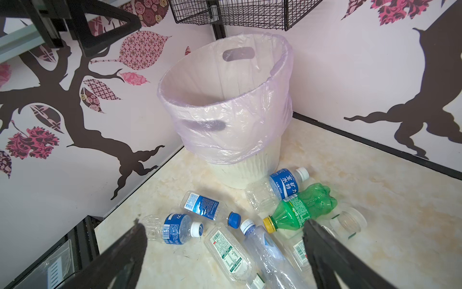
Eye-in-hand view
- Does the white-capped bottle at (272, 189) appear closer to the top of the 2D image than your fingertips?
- Yes.
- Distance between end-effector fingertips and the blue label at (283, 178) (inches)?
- About 13.0 in.
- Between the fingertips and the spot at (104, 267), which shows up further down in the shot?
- The spot at (104, 267).
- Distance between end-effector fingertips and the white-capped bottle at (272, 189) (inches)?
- About 13.6 in.
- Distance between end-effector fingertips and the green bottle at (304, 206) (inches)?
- About 12.3 in.
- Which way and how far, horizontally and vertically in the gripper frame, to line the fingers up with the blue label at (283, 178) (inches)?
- Right by 5.7 in, then down by 6.7 in.
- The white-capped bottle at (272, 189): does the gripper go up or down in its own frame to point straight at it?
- Down.
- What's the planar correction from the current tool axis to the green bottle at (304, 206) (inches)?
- Right by 6.8 in, then down by 7.4 in.
